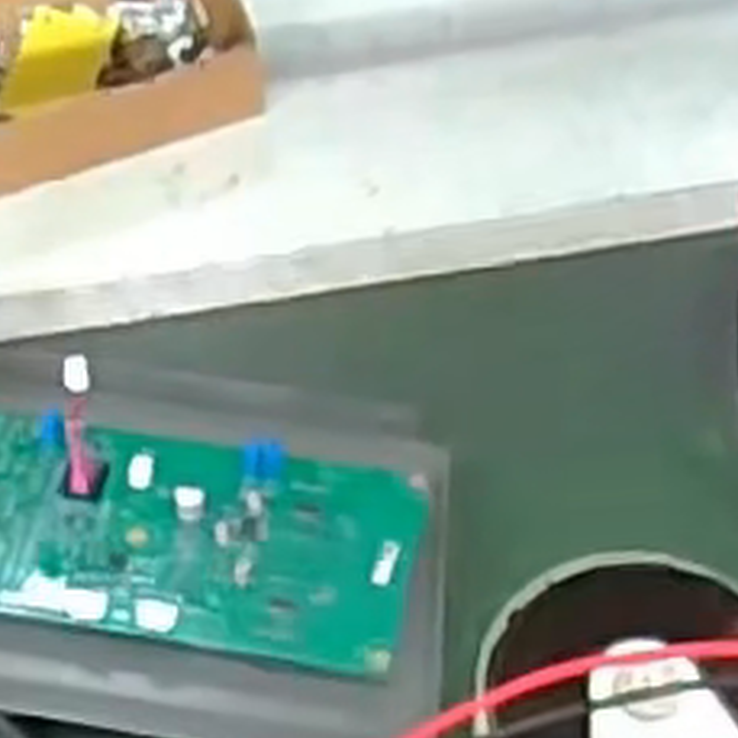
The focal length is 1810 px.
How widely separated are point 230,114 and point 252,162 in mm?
29

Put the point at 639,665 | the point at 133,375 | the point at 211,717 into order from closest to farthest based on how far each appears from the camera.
the point at 639,665
the point at 211,717
the point at 133,375

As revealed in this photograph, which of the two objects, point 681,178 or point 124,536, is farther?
point 681,178

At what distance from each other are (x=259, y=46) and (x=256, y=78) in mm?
14

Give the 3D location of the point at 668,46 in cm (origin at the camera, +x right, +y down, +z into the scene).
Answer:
(13.1, -14.1, 80.6)

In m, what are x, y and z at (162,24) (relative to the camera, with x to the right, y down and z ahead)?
(-0.093, -0.155, 0.809)

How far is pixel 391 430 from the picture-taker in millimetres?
661

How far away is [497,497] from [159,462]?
0.398 feet

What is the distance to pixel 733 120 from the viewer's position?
2.547 ft

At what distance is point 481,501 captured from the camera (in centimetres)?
64.4

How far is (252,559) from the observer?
0.62 metres

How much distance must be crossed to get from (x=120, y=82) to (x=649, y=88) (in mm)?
229

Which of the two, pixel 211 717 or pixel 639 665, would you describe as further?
pixel 211 717

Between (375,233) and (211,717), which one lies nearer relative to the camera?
(211,717)

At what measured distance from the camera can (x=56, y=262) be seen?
0.74 meters

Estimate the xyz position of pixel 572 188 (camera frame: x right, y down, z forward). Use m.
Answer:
(0.083, -0.074, 0.756)

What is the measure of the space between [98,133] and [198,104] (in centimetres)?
4.6

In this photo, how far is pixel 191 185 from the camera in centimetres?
76.9

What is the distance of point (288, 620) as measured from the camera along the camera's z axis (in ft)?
1.97

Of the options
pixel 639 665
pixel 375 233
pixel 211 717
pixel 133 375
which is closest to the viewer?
pixel 639 665

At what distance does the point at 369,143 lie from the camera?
774 millimetres

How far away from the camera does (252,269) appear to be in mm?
744

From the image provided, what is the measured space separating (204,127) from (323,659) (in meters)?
0.28
